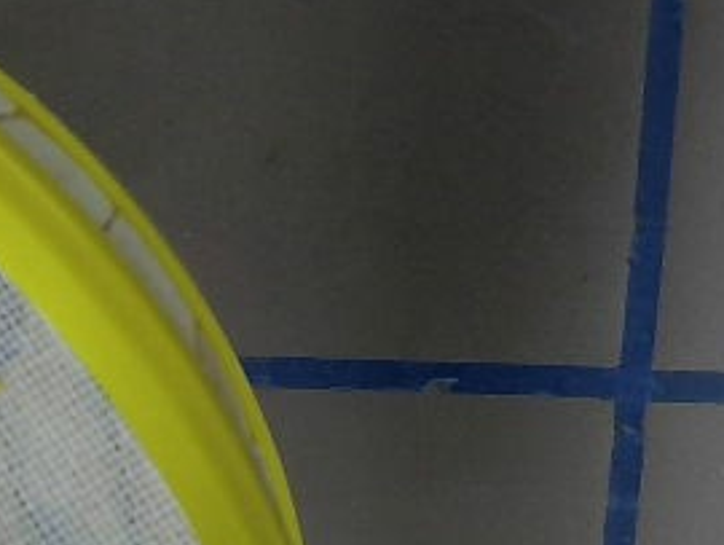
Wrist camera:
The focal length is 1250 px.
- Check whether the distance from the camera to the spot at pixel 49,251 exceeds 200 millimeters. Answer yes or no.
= No.
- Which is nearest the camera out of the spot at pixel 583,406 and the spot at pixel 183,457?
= spot at pixel 183,457
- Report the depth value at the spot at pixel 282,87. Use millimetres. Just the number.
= 367
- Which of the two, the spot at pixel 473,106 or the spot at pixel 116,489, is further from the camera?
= spot at pixel 473,106
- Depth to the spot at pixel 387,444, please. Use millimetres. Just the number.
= 390
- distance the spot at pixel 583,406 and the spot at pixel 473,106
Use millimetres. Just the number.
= 99
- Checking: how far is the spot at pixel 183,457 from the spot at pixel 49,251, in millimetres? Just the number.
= 25
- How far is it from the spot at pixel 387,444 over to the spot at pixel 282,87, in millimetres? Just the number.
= 114
